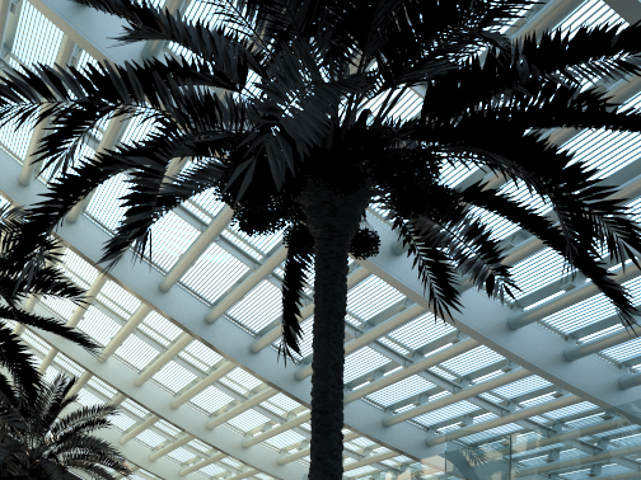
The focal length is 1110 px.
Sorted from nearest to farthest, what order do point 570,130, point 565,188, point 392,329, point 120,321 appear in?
point 565,188 → point 570,130 → point 392,329 → point 120,321

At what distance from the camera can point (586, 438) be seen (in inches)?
267

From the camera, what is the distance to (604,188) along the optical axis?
8.70 metres

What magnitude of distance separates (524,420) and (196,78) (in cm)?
1144

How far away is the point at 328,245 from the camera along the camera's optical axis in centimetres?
814

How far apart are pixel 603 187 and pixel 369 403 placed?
12587mm

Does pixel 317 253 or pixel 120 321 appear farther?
pixel 120 321

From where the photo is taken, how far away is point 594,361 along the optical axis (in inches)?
607

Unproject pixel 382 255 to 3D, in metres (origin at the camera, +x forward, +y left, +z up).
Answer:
(14.68, -0.80, -0.21)

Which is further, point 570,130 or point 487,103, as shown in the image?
point 570,130

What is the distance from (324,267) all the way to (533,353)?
25.1 feet

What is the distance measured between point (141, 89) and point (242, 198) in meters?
0.98

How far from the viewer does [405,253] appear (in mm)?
14810

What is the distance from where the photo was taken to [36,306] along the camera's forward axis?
25.1 meters

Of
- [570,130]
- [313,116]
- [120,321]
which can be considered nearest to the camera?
[313,116]

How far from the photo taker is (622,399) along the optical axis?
1542 cm

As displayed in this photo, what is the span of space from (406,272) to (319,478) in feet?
24.1

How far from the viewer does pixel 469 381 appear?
18.2 metres

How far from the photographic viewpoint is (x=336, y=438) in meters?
7.71

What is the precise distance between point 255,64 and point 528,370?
25.7 ft

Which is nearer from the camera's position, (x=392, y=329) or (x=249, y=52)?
(x=249, y=52)

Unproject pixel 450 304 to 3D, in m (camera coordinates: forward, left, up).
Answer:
(10.20, -1.18, -0.58)

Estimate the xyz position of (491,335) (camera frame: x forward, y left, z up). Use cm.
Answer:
(1493, -229, -126)
